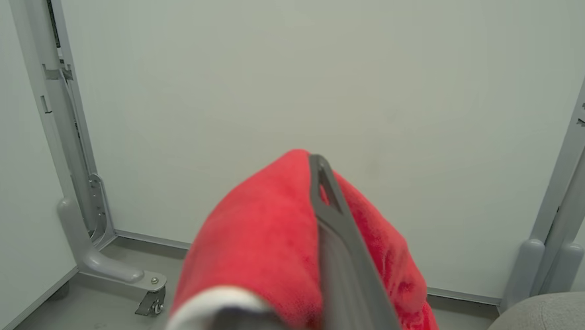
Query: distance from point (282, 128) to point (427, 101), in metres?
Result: 0.267 metres
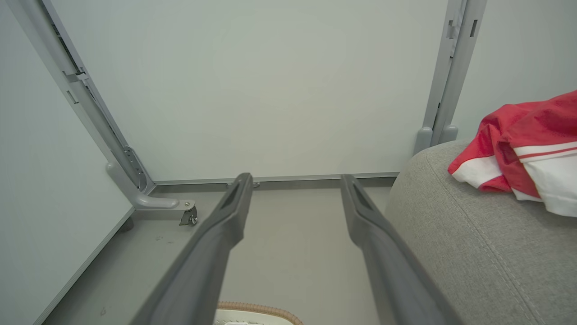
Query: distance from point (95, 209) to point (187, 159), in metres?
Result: 0.291 metres
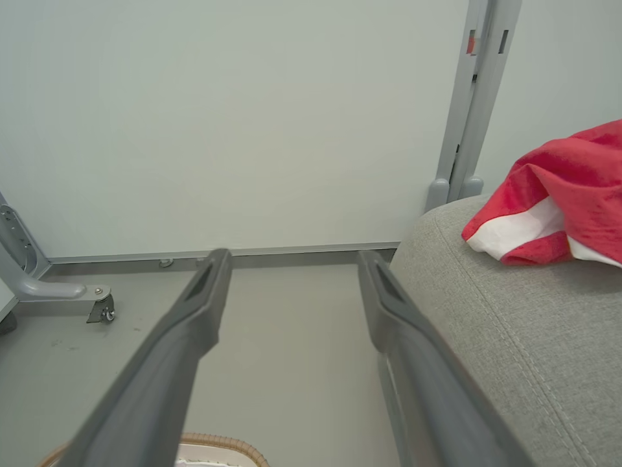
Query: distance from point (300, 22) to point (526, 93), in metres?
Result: 0.418 metres
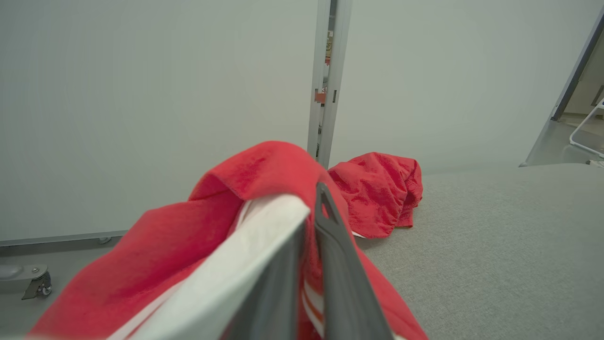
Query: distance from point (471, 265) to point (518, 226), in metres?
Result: 0.152 metres
